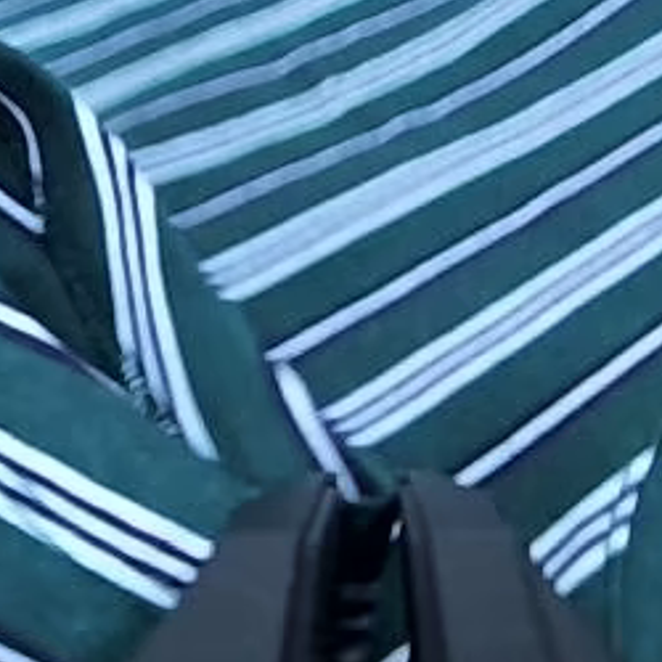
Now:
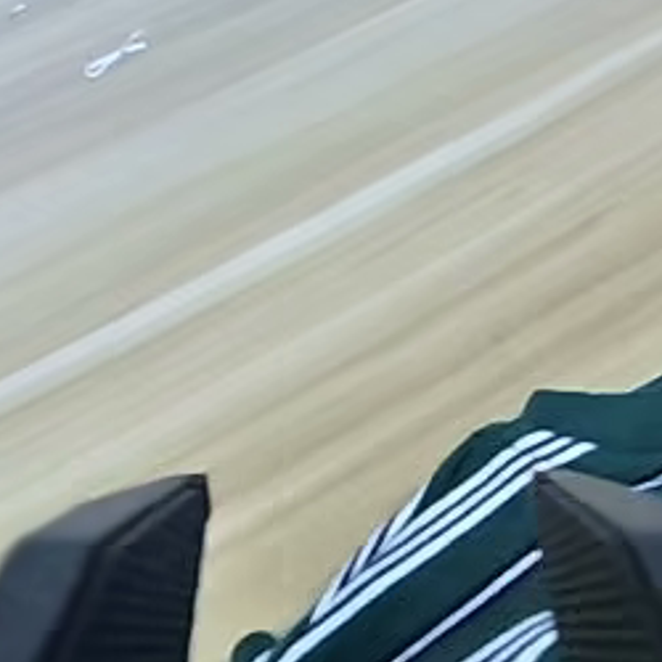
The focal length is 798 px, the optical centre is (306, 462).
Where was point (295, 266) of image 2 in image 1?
out of view
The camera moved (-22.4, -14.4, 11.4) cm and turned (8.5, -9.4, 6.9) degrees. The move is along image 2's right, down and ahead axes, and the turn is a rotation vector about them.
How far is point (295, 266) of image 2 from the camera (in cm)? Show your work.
Same point in image 1: out of view, so can't triangulate
Estimated depth ≈ 28.1 cm
